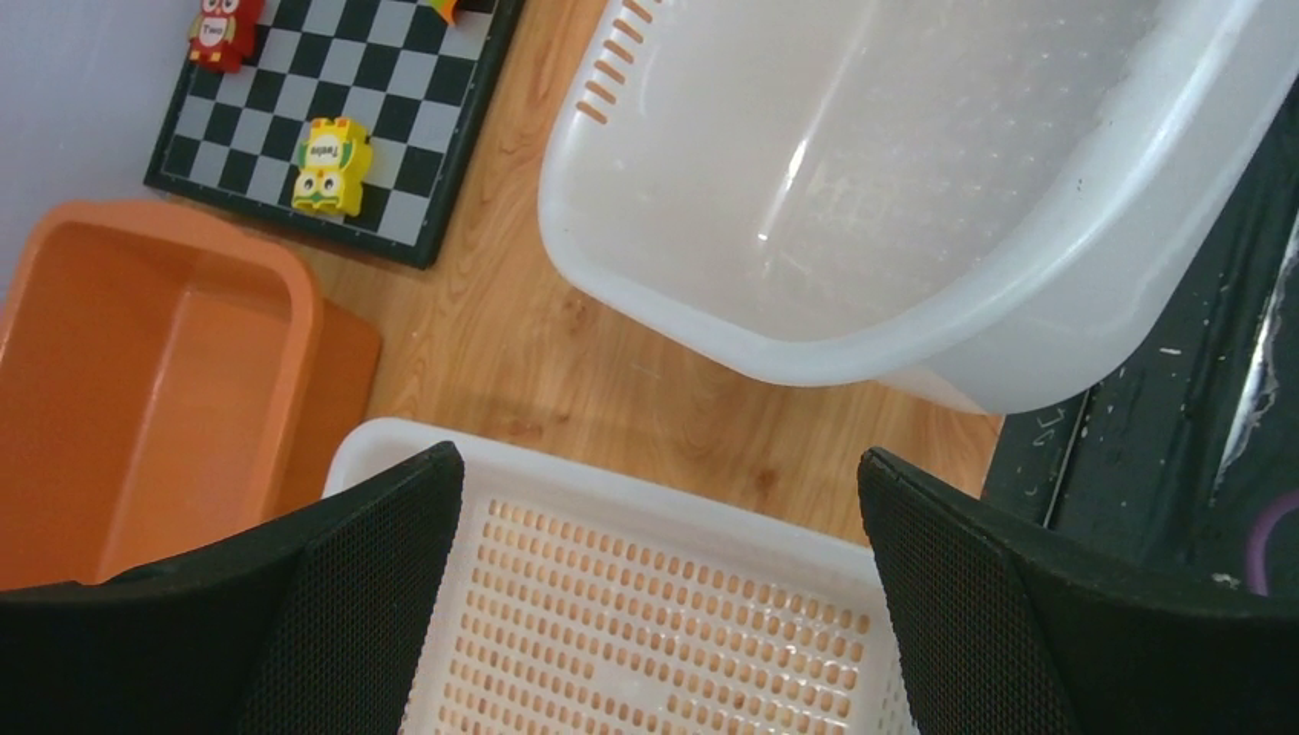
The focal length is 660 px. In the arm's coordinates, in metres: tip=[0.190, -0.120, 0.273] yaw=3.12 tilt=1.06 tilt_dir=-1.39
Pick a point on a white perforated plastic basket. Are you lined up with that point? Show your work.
White perforated plastic basket: at (647, 611)
Going straight down, the gripper lands at: (810, 470)
Gap right in the picture ≈ -0.100 m
Gap up in the picture ≈ -0.088 m
Picture right, in the arm's axes = (cos(yaw), sin(yaw)) = (cos(3.12), sin(3.12)) = (-1.000, 0.022)
Picture up, in the arm's axes = (-sin(yaw), cos(yaw)) = (-0.022, -1.000)
Move = gap right × picture right + gap up × picture up = -0.100 × (-1.000, 0.022) + (-0.088) × (-0.022, -1.000) = (0.102, 0.086) m
New position = tip + move = (0.190, -0.120) + (0.102, 0.086) = (0.292, -0.034) m
Length of the move = √(0.102² + 0.086²) = 0.133 m
Lined up (within 0.02 m)? 0.133 ≥ 0.02, so no
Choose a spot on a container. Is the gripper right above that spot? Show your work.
Container: at (890, 192)
Going straight down, the gripper lands at: (810, 470)
Gap right in the picture ≈ 0.053 m
Gap up in the picture ≈ 0.160 m
Picture right, in the arm's axes = (cos(yaw), sin(yaw)) = (cos(3.12), sin(3.12)) = (-1.000, 0.022)
Picture up, in the arm's axes = (-sin(yaw), cos(yaw)) = (-0.022, -1.000)
Move = gap right × picture right + gap up × picture up = 0.053 × (-1.000, 0.022) + 0.160 × (-0.022, -1.000) = (-0.057, -0.159) m
New position = tip + move = (0.190, -0.120) + (-0.057, -0.159) = (0.133, -0.279) m
Length of the move = √((-0.057)² + (-0.159)²) = 0.169 m
Lined up (within 0.02 m)? 0.169 ≥ 0.02, so no
